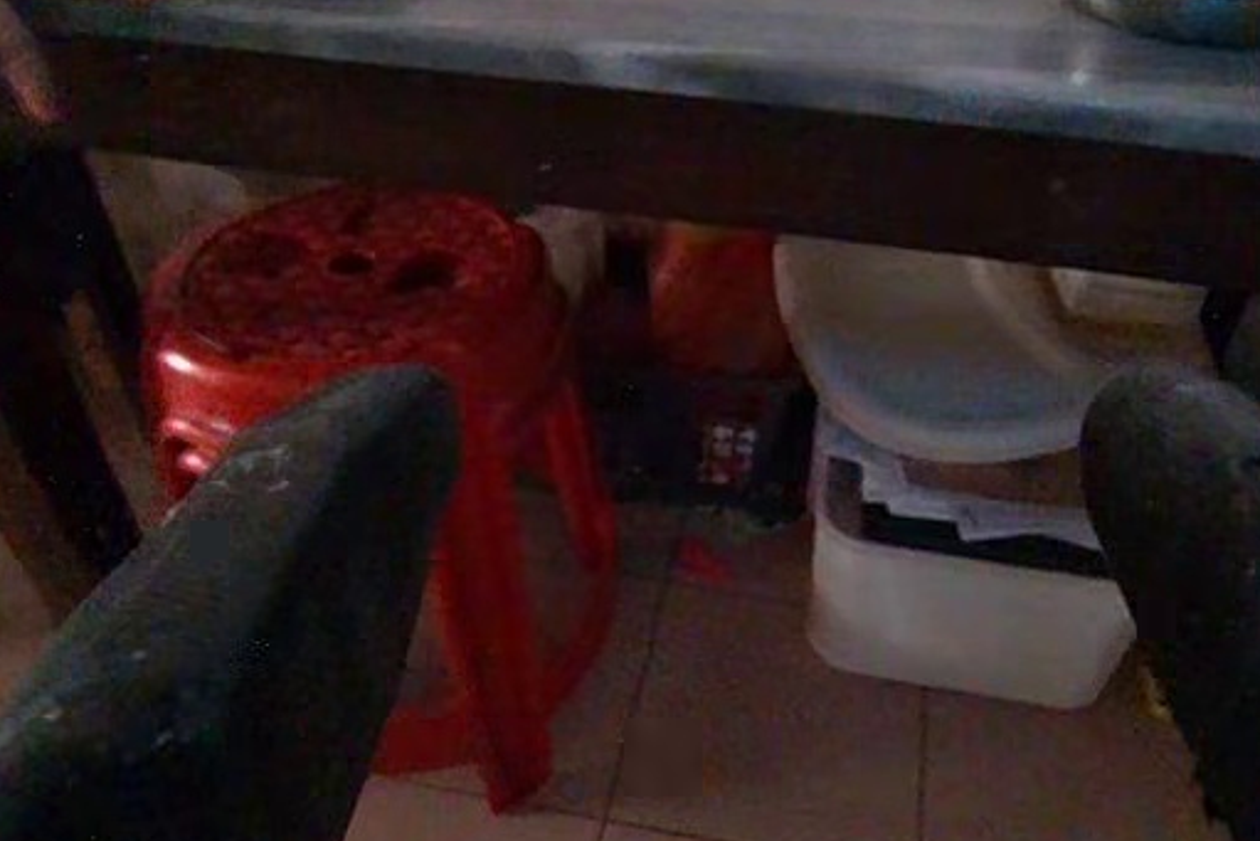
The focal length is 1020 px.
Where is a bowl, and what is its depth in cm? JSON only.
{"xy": [1187, 3], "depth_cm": 43.1}
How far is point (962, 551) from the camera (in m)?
0.849
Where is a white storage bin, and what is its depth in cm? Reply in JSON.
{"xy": [908, 615], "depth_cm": 91.2}
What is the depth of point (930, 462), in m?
0.857
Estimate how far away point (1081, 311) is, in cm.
97.6
